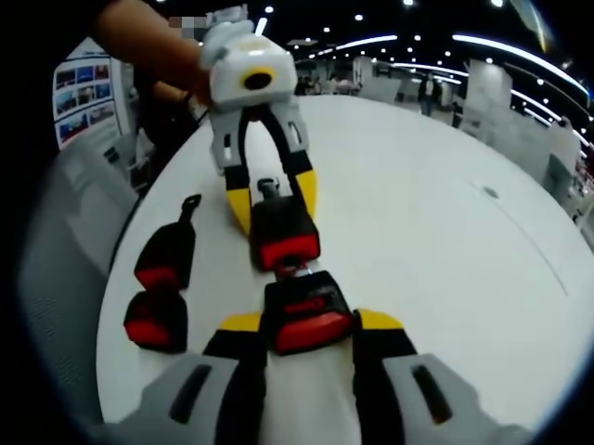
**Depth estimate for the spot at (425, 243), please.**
~17.0 centimeters.

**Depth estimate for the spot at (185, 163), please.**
~37.7 centimeters.

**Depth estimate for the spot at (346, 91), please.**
~411.4 centimeters.

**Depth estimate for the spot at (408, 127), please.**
~51.9 centimeters.

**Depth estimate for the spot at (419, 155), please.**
~34.0 centimeters.

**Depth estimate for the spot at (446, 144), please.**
~42.9 centimeters.

